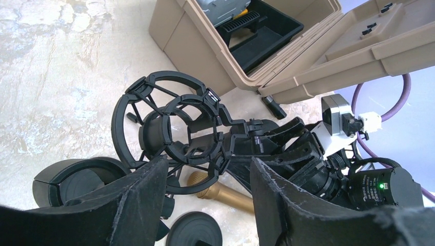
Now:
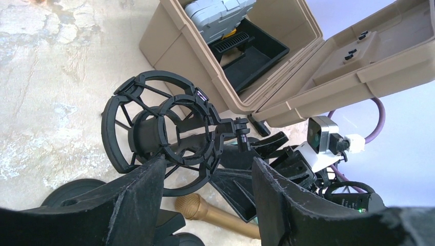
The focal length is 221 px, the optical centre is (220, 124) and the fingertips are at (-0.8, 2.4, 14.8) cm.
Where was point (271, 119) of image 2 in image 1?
[278, 95]
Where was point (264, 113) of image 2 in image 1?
[271, 88]
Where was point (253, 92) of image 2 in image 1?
[261, 67]
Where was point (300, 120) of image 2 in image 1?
[308, 97]
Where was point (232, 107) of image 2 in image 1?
[238, 83]
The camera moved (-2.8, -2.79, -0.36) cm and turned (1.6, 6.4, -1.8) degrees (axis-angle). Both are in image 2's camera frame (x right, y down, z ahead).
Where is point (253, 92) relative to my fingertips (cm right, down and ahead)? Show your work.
In image 1: (261, 67)
Lens distortion: small
Without the rotation = (261, 67) rotated by (-1.6, -6.4, 1.8) degrees = (237, 75)
Shift in y = 75 - 92 = -17 px
Pixels from centre = 75 - 124 = -49 px
Depth = (focal length * move down - pixels from centre * move ahead) / shift = (221 * (-2.79) - (-49) * (-0.36)) / (-17) = (-616.59 - 17.64) / (-17) = -634.23 / (-17) = 37.3 cm
Right of the camera = (x - centre x) * depth / focal length = (253 - 220) * 37.3 / 221 = 5.6 cm
Down from the camera = (y - centre y) * depth / focal length = (92 - 124) * 37.3 / 221 = -5.4 cm
From the fingertips = (right, down, depth) - fingertips = (5.6, -5.4, 37.3) - (-0.8, 2.4, 14.8) = (6.4, -7.8, 22.5) cm
Between the fingers? no
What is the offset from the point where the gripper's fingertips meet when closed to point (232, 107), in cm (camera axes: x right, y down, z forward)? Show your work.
In image 1: (238, 83)
Lens distortion: small
Without the rotation = (238, 83) rotated by (-1.6, -6.4, 1.8) degrees = (214, 90)
Shift in x = 214 - 232 = -18 px
Pixels from centre = 214 - 220 = -6 px
Depth = (focal length * move right - pixels from centre * move ahead) / shift = (221 * (-2.8) - (-6) * (-0.36)) / (-18) = (-618.8 - 2.16) / (-18) = -620.96 / (-18) = 34.5 cm
Right of the camera ≈ 1.7 cm
Down from the camera ≈ -2.7 cm
From the fingertips = (right, down, depth) - fingertips = (1.7, -2.7, 34.5) - (-0.8, 2.4, 14.8) = (2.5, -5.1, 19.7) cm
Between the fingers? no
